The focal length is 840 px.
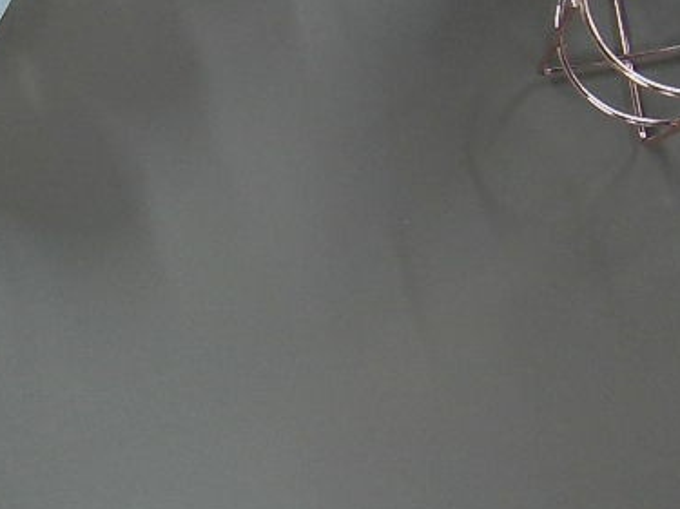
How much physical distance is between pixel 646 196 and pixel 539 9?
4.24 inches

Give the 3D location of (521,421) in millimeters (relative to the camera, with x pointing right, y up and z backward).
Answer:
(90, -83, -422)

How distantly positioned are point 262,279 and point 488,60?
16.1 centimetres

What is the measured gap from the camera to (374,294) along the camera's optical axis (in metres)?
0.431

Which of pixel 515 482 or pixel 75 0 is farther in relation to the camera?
pixel 75 0

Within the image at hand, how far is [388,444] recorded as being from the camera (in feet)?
1.406

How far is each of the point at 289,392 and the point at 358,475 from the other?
5.4cm

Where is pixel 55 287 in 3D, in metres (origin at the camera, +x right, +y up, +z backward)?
(-0.152, -0.017, -0.448)

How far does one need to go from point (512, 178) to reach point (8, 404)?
29.0cm

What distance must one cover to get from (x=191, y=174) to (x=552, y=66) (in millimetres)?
193

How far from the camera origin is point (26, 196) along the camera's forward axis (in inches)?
17.75

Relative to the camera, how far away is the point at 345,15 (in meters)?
0.434

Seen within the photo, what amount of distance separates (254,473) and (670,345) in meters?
0.217

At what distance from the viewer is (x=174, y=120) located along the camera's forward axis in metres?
0.443

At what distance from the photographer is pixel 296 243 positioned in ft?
1.427

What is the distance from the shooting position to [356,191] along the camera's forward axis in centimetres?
43.2

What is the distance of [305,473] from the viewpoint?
0.433m

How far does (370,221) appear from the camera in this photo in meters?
0.431

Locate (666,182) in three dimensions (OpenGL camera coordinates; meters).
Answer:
(0.160, 0.036, -0.417)
